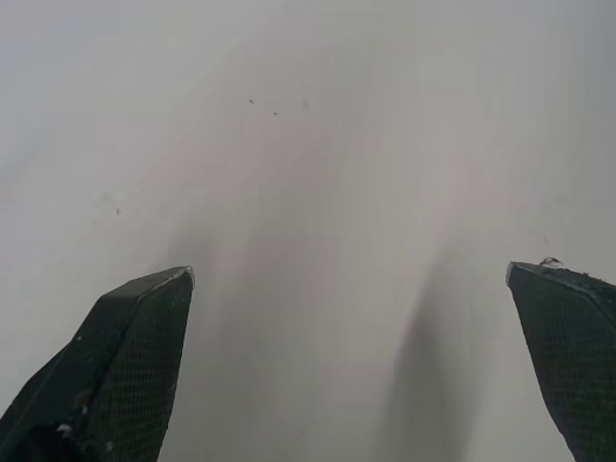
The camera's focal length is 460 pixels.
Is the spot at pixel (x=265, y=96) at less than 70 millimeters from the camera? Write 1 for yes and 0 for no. 0
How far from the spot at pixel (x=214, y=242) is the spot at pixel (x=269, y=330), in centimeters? 3.0 centimeters.
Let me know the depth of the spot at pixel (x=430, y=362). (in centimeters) 12.5 centimeters.
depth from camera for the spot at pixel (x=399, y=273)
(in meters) 0.135 meters.
